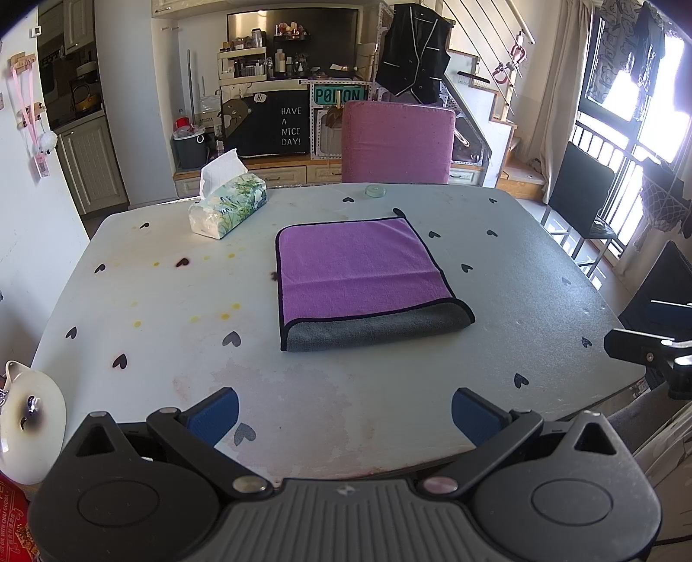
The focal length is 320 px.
the depth at the spot at <495, 171>? Round it. Reply in plain English.

Depth: 232 cm.

Quick one: depth of the spot at <164, 145>? Round it. Reply in plain English.

I'd estimate 176 cm.

How far away does the spot at <540, 114> sit from the point where this was shot? Round it. Reply in plain English.

About 224 cm.

Tell me how much more distant the spot at <431, 227> is than the spot at <381, 324>. Round it. Reply in plain English.

Around 21 cm, I think.

Let me know the depth of the spot at <372, 111>. Round it. Reply in plain English.

About 167 cm from the camera.

